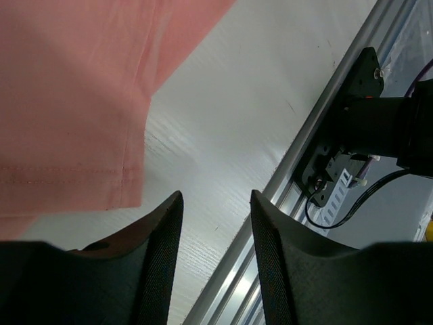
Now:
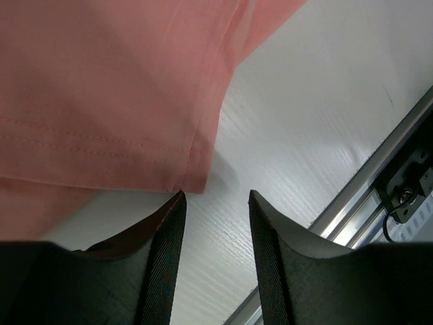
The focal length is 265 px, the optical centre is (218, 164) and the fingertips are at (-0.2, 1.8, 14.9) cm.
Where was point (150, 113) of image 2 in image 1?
[80, 142]
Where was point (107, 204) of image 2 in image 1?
[49, 228]
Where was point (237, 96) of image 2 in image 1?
[157, 118]
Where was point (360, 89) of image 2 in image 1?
[265, 102]
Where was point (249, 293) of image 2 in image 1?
[200, 292]
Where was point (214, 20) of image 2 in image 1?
[126, 59]
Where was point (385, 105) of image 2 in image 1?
[289, 113]
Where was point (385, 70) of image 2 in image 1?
[283, 84]
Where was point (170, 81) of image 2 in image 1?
[95, 113]
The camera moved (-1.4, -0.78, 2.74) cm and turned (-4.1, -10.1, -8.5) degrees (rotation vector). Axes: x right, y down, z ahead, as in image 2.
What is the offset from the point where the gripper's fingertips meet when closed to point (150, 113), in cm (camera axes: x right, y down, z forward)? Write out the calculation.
In image 1: (80, 142)
Lens distortion: small, but the parallax is too slight for a reliable depth
Depth: about 13.0 cm
Right of the camera = (x - centre x) * depth / focal length = (150 - 218) * 13.0 / 265 = -3.3 cm
Down from the camera = (y - centre y) * depth / focal length = (113 - 164) * 13.0 / 265 = -2.5 cm
Offset = (right, down, depth) - fingertips = (-3.3, -2.5, 13.0) - (-0.2, 1.8, 14.9) = (-3.1, -4.3, -1.9) cm
Between the fingers? no
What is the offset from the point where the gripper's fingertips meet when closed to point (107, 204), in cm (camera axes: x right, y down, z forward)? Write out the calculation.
In image 1: (49, 228)
Lens distortion: small
Corrected for the turn = (49, 228) rotated by (4.1, 10.1, 8.5) degrees = (105, 184)
Shift in y = 184 - 204 = -20 px
Pixels from centre = 184 - 164 = 20 px
Depth = (focal length * move down - pixels from centre * move ahead) / shift = (265 * (-0.78) - 20 * 2.74) / (-20) = (-206.7 - 54.8) / (-20) = -261.5 / (-20) = 13.1 cm
Right of the camera = (x - centre x) * depth / focal length = (107 - 218) * 13.1 / 265 = -5.5 cm
Down from the camera = (y - centre y) * depth / focal length = (204 - 164) * 13.1 / 265 = 2.0 cm
Offset = (right, down, depth) - fingertips = (-5.5, 2.0, 13.1) - (-0.2, 1.8, 14.9) = (-5.3, 0.2, -1.8) cm
Between the fingers? no
